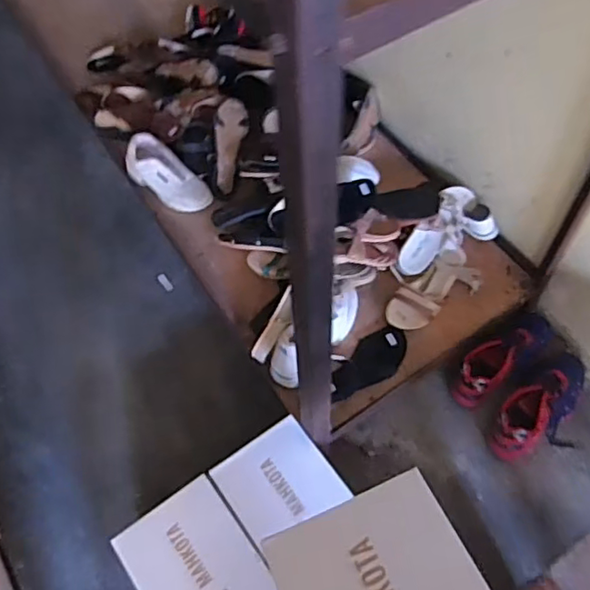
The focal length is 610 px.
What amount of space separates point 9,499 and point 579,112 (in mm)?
1202

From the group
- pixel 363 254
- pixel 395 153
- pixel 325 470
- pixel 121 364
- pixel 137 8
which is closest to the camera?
pixel 325 470

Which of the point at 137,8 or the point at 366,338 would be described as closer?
the point at 366,338

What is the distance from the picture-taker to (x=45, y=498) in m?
1.16

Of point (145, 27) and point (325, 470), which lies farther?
point (145, 27)

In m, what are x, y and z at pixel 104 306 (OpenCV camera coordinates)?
(-0.420, 0.023, 1.392)

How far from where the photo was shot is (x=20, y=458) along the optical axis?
3.892ft

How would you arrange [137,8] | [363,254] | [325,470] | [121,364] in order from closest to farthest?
1. [325,470]
2. [363,254]
3. [121,364]
4. [137,8]

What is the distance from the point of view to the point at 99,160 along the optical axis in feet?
5.28

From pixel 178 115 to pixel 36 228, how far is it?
428 millimetres

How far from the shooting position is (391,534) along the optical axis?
1.818ft

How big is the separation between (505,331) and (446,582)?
82.8 centimetres

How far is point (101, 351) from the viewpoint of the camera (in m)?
1.31

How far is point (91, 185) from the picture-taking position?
1561mm

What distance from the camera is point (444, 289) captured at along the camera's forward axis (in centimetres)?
123.3

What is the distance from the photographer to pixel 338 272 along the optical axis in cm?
118.1

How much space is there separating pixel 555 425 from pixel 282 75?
100.3 cm

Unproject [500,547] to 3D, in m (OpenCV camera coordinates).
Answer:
(0.368, 0.446, 1.062)

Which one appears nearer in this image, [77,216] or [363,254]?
[363,254]

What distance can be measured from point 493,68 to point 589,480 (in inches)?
31.90

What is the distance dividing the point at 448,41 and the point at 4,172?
46.60 inches

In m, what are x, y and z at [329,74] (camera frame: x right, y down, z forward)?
(0.024, -0.147, 0.397)

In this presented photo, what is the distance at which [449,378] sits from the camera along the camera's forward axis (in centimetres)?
125.4
